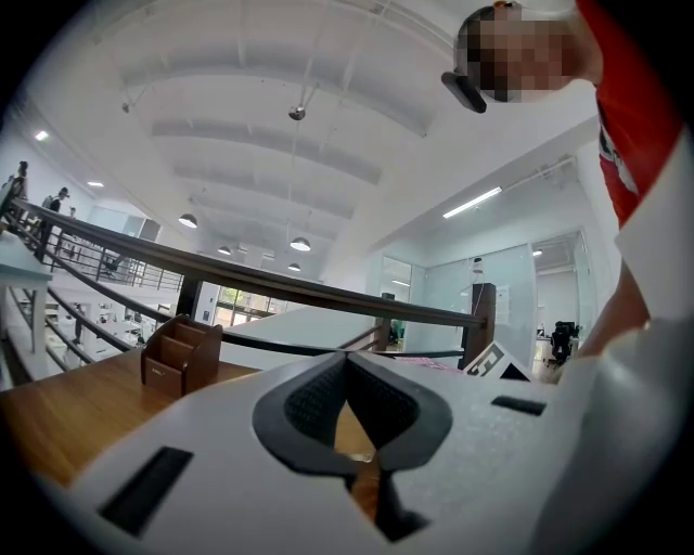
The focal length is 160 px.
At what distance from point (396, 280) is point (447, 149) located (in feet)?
10.917

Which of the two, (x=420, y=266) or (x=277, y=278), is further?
(x=420, y=266)

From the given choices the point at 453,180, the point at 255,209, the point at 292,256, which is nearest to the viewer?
the point at 453,180

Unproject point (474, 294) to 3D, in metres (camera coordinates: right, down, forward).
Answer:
(0.998, 0.152, 1.079)

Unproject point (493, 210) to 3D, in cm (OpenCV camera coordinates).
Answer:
(286.9, -124.7, 241.4)

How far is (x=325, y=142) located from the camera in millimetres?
2524

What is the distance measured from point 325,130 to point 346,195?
1.790 m

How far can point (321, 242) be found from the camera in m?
6.416

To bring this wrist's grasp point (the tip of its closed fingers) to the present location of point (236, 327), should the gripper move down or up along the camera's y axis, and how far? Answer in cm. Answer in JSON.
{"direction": "down", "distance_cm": 56.7}

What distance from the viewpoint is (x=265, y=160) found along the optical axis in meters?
3.018

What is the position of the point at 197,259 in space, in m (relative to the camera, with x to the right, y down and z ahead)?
(-0.482, -0.050, 0.423)

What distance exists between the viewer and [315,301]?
552 millimetres

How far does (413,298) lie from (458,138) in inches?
137.43

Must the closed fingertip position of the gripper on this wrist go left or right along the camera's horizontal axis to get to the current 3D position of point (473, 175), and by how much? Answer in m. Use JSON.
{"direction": "right", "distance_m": 1.145}

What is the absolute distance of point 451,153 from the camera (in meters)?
1.390

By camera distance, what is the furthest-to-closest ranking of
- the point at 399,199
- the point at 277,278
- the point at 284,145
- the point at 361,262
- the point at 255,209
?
the point at 255,209, the point at 361,262, the point at 284,145, the point at 399,199, the point at 277,278

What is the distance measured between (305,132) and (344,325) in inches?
131.75

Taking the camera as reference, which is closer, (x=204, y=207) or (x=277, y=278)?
(x=277, y=278)

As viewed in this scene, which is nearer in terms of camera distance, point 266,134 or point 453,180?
point 453,180

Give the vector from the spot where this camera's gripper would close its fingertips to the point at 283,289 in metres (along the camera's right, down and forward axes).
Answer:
(-0.210, -0.004, 0.396)

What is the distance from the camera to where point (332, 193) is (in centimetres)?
395.8

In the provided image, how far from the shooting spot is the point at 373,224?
3050 mm

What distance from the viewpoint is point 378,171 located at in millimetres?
3102

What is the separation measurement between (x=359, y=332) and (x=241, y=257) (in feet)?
21.426

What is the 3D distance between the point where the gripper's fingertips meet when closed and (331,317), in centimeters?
208.2

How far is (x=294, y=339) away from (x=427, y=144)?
3220mm

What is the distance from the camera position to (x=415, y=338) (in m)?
3.959
